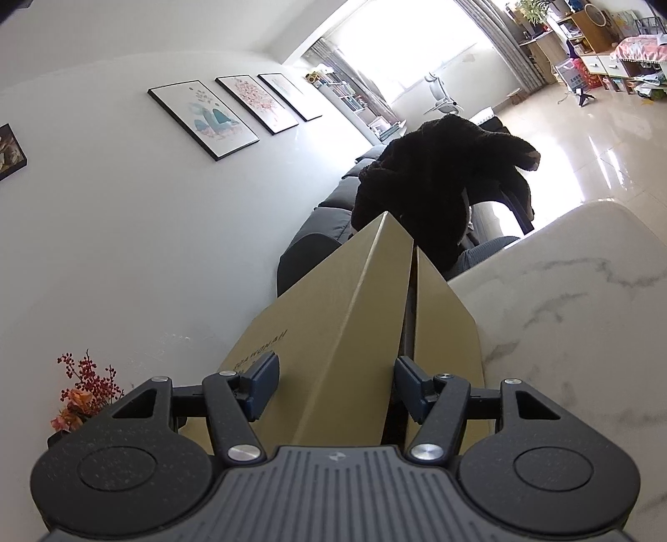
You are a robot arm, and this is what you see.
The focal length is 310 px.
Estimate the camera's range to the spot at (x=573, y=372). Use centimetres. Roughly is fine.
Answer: 19
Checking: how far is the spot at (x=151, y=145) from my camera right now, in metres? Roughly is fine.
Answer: 1.24
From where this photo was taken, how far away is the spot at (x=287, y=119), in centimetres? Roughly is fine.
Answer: 230
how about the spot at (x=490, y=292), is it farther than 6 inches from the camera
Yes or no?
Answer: yes
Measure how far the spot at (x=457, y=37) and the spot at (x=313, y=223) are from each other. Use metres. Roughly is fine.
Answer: 3.65
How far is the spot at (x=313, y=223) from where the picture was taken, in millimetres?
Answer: 1725
